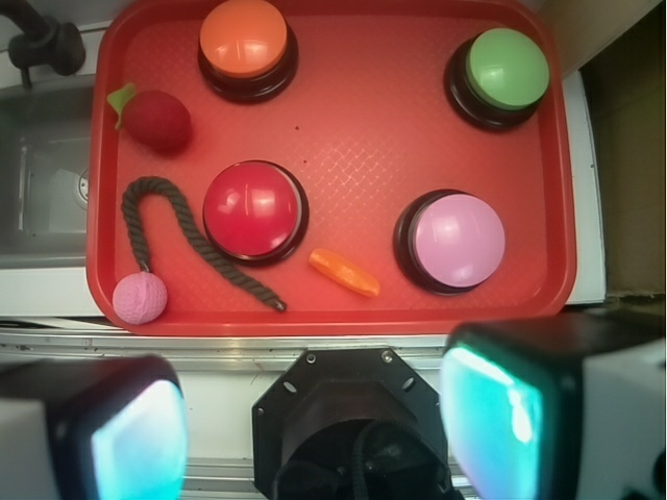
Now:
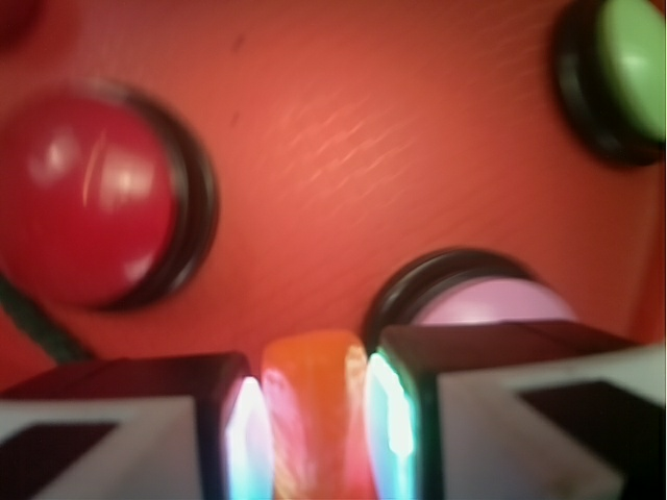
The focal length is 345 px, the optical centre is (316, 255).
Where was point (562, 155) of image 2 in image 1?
[468, 134]
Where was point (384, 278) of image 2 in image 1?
[396, 218]
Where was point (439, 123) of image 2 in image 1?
[400, 138]
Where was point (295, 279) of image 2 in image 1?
[352, 230]
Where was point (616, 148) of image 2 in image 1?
[494, 121]
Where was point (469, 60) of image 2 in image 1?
[406, 104]
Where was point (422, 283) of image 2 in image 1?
[413, 211]
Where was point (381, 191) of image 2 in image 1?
[382, 177]
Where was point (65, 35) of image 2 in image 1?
[212, 143]
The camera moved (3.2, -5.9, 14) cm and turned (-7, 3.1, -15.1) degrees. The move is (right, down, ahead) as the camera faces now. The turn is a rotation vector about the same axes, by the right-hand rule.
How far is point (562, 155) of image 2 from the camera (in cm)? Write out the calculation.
In image 1: (468, 134)
Lens distortion: too large to triangulate
Depth by eye ≈ 14.9 cm
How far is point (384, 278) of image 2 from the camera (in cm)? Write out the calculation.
In image 1: (396, 218)
Lens distortion: small
With the camera's turn undone = (396, 218) rotated by (7, -3.1, 15.1) degrees = (390, 196)
Shift in y = 196 − 278 = -82 px
Pixels from centre = 196 − 255 = -59 px
Depth = (focal length × move down − pixels from centre × move ahead) ÷ shift = (345 × (-5.9) − (-59) × 14) ÷ (-82) = (-2035.5 − (-826)) ÷ (-82) = -1209.5 ÷ (-82) = 14.8 cm
